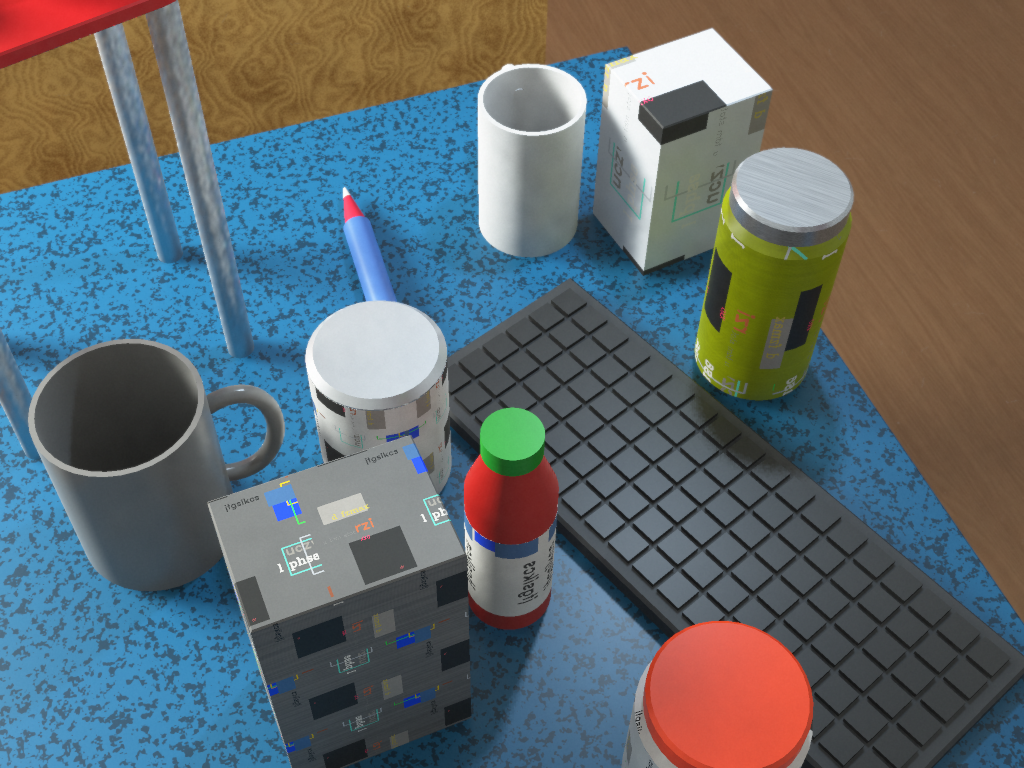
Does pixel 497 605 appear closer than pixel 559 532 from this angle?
Yes

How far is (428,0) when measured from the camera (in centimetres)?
114.7

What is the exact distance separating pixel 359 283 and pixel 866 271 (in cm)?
132.2

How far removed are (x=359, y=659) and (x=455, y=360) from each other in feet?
0.871

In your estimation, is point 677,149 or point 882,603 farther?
point 677,149

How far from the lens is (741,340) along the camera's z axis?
764mm

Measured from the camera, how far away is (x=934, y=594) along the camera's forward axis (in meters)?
0.709

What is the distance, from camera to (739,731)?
56.9 centimetres

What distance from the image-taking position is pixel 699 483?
751 millimetres

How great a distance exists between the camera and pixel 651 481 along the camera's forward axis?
751 millimetres

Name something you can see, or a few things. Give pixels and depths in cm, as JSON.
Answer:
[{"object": "jar", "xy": [772, 272], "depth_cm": 71.4}, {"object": "keyboard", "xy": [733, 533], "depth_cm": 73.2}]

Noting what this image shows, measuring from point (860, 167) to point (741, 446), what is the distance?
150.9 cm

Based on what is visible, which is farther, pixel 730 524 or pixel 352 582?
pixel 730 524

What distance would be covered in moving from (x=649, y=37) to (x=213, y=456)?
1840 millimetres

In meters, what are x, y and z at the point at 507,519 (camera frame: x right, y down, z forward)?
(-0.002, 0.064, 0.627)

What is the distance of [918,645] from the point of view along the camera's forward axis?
0.693m

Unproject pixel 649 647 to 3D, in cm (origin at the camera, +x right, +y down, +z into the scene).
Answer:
(7.4, 14.1, 70.6)

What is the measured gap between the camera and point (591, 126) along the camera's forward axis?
0.961 meters
